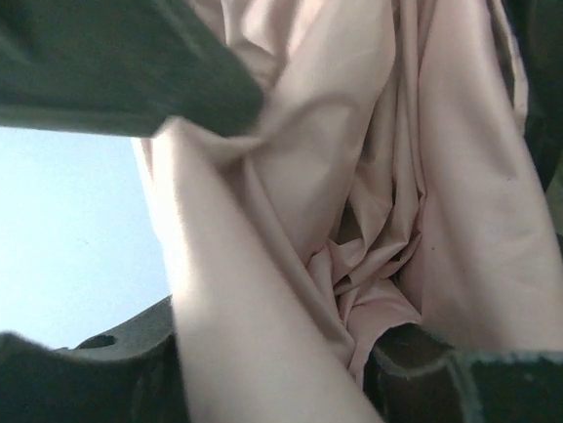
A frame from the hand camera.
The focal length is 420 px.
<question>In terms of depth, which comes first from the camera: the point at (x=279, y=154) or the point at (x=124, y=198)? Reply in plain English.</question>
<answer>Of the point at (x=279, y=154) and the point at (x=124, y=198), the one in front from the camera's view is the point at (x=279, y=154).</answer>
<question>If you measured straight from the point at (x=6, y=124) to the point at (x=377, y=37) with a ruler, what would you get? Round it. Reply in plain English.</question>
<answer>The 3D distance between the point at (x=6, y=124) and the point at (x=377, y=37) comes to 7 centimeters.</answer>
<question>How far is the point at (x=6, y=124) from me, looking through this camera? Round it. Reply in plain English.</question>
<answer>The distance from the camera to the point at (x=6, y=124) is 7 centimeters.</answer>
<question>distance the point at (x=124, y=198) and the point at (x=409, y=203)
Round it. Reply in plain English.</question>
<answer>A straight line from the point at (x=124, y=198) to the point at (x=409, y=203) would be 59 centimeters long.</answer>
<question>Give the depth of the point at (x=432, y=286) relative to the camera. Round it. Reply in plain English.</question>
<answer>The point at (x=432, y=286) sits 10 centimeters from the camera.</answer>
<question>Between the point at (x=432, y=286) and the point at (x=279, y=154), how far is it? Round it. Reply in plain English.</question>
<answer>The Euclidean distance from the point at (x=279, y=154) to the point at (x=432, y=286) measures 5 centimeters.</answer>
<question>Please tell me the depth of the point at (x=113, y=283) as seen from the camera. Round it. Reply in plain English.</question>
<answer>The point at (x=113, y=283) sits 67 centimeters from the camera.</answer>
